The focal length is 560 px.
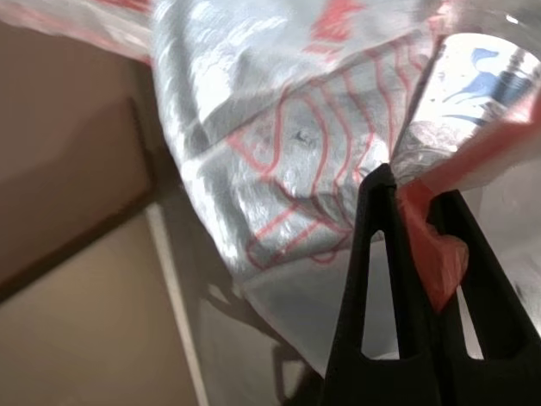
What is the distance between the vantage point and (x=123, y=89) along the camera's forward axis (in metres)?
0.70

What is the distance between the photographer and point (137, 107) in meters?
0.72

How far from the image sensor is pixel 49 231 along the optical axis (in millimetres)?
687

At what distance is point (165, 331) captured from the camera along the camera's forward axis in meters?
1.02

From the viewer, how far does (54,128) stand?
2.116 feet

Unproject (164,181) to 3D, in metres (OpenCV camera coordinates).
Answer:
(-0.143, -0.029, 0.801)

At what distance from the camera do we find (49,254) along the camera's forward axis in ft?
2.27

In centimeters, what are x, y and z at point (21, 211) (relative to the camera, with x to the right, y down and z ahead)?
(-26.3, 1.0, 64.9)

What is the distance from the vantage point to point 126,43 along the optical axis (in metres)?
0.50

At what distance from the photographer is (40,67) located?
1.998ft

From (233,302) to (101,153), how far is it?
0.33 meters

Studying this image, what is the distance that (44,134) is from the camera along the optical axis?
63.8 centimetres

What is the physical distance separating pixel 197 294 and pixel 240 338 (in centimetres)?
10.5

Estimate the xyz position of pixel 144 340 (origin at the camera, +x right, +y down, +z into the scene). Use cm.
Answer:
(-20.6, 22.9, 96.5)
